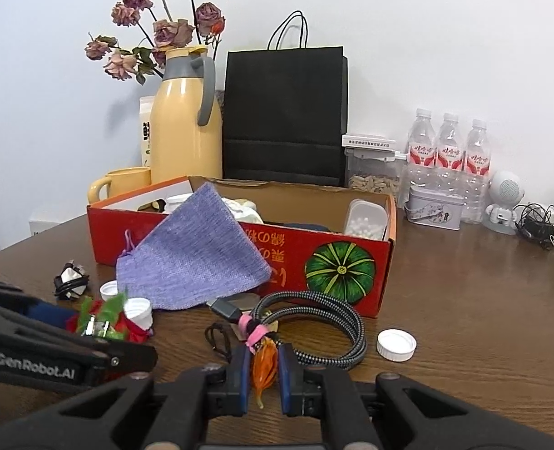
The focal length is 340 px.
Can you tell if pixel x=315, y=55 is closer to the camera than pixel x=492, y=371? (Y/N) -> N.
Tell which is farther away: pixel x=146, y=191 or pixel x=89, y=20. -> pixel x=89, y=20
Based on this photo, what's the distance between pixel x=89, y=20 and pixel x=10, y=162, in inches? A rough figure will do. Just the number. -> 28
